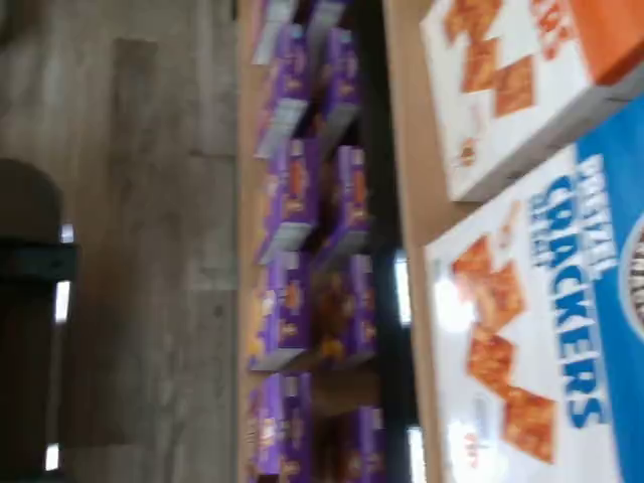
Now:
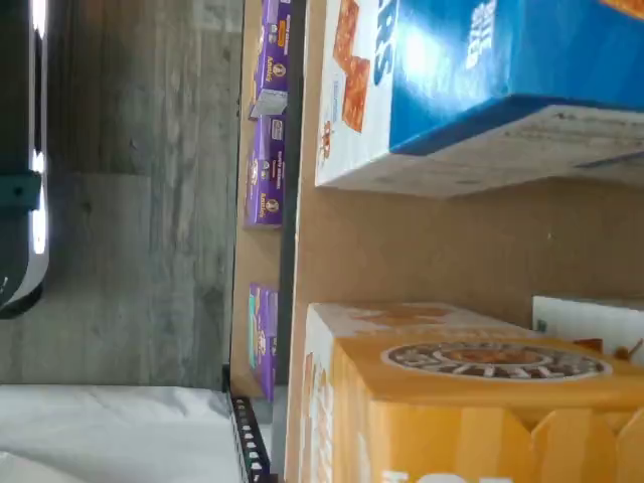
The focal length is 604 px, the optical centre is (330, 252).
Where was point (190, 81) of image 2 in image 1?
[183, 340]
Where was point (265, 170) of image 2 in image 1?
[282, 432]
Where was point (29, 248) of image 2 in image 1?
out of view
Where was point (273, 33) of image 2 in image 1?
[280, 299]
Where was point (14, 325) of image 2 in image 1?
out of view
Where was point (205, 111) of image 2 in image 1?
[198, 368]
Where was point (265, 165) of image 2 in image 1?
[282, 427]
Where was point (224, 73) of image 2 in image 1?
[216, 330]
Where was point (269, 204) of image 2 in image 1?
[289, 469]
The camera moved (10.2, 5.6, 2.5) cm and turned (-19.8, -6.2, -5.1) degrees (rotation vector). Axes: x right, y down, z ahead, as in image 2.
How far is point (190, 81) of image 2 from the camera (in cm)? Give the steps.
In image 1: (183, 340)
Lens distortion: small
With the camera's turn undone = (183, 340) rotated by (19.8, 6.2, 5.1) degrees = (252, 119)
Shift in x = 252 - 190 = 62 px
Pixels from centre = 252 - 330 = -78 px
Depth = (focal length × move right - pixels from centre × move ahead) / shift = (604 × 10.2 - (-78) × 2.5) / 62 = (6160.8 - (-195)) / 62 = 6355.8 / 62 = 102.5 cm
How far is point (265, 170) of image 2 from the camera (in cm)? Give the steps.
In image 1: (282, 432)
Lens distortion: small
With the camera's turn undone = (282, 432) rotated by (19.8, 6.2, 5.1) degrees = (343, 216)
Shift in x = 343 - 265 = 78 px
Pixels from centre = 343 - 330 = 13 px
Depth = (focal length × move right - pixels from centre × move ahead) / shift = (604 × 10.2 - 13 × 2.5) / 78 = (6160.8 - 32.5) / 78 = 6128.3 / 78 = 78.6 cm
